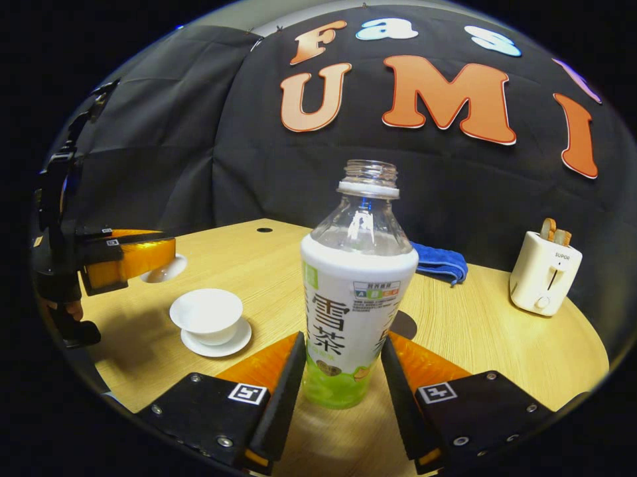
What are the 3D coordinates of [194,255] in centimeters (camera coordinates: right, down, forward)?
(-30.6, 4.4, 46.0)

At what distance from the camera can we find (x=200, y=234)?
0.616 m

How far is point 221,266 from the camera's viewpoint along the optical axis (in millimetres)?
415

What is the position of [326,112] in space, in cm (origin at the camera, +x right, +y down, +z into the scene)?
(1.2, -44.2, 54.9)

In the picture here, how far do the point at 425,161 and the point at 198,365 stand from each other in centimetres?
62.3

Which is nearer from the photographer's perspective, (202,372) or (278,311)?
(202,372)

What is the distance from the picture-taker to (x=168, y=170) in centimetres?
73.2

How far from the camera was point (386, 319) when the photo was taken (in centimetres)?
9.6

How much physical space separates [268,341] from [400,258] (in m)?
0.215

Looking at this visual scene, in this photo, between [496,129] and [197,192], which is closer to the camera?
[496,129]

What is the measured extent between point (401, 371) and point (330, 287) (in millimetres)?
66

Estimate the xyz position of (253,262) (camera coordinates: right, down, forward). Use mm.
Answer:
(-142, 57, 449)

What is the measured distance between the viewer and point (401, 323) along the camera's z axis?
261mm

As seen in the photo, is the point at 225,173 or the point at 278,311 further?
the point at 225,173

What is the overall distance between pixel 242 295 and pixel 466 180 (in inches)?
21.89

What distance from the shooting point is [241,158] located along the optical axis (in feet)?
2.516

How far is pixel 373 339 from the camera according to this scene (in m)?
0.099

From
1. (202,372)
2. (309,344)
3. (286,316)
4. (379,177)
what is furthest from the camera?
(286,316)

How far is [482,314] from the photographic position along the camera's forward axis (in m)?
0.260

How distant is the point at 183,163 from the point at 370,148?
2.555 ft

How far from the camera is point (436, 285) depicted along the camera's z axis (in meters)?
0.369

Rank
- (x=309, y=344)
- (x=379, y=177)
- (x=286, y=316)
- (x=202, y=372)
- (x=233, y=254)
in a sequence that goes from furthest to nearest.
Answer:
(x=233, y=254) > (x=286, y=316) > (x=202, y=372) > (x=309, y=344) > (x=379, y=177)

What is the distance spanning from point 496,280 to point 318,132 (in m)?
0.690
